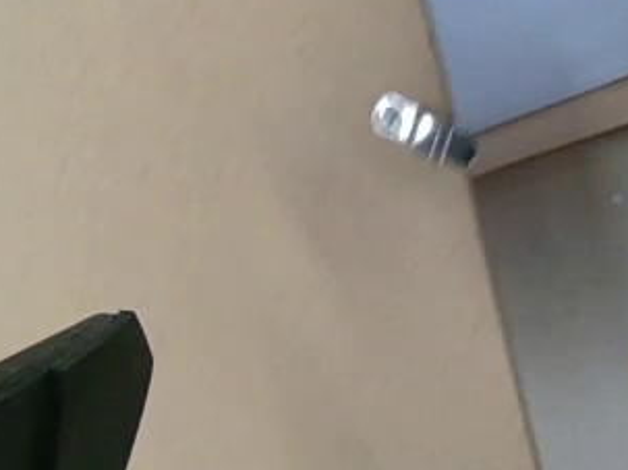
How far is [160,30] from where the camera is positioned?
0.189 metres

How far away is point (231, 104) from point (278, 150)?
0.046 feet

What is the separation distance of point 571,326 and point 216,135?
0.874 feet

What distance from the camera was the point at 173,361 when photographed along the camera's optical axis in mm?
214

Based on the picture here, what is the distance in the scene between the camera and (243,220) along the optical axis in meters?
0.193

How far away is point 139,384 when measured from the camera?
153mm

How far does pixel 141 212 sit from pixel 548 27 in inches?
9.85

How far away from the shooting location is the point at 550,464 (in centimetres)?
42.8

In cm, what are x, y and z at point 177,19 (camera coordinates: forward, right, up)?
(18.6, -2.7, 4.4)

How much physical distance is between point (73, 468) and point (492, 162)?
317mm

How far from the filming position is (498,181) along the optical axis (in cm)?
42.4

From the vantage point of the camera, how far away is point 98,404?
13.6cm

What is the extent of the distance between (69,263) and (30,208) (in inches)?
0.65

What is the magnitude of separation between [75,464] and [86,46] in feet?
0.341

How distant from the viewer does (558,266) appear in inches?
16.04

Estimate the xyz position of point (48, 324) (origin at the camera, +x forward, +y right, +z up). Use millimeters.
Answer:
(232, -64, -21)

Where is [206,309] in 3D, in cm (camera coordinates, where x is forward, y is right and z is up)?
(20.5, -2.3, -1.6)

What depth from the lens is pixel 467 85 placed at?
1.401 feet
